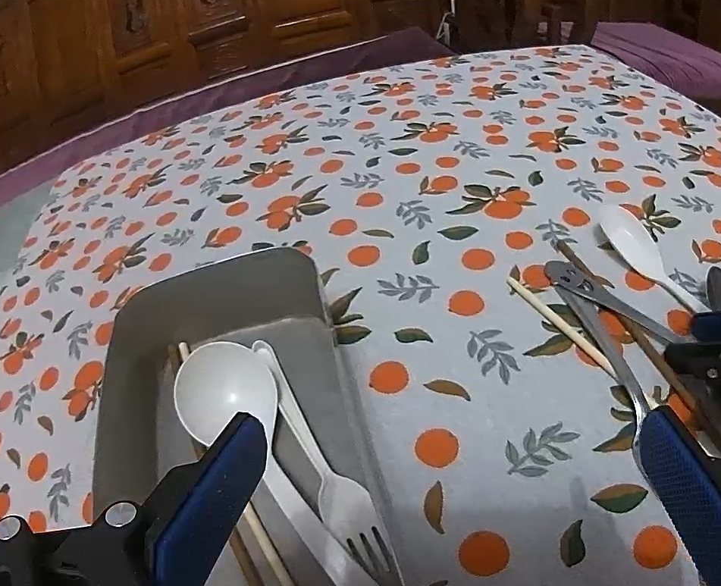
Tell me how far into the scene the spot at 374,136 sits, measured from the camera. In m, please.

0.451

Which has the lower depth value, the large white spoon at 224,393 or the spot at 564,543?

spot at 564,543

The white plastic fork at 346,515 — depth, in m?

0.178

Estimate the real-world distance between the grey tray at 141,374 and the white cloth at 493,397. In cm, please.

19.8

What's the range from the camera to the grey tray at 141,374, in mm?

250

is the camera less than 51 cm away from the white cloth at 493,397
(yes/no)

Yes

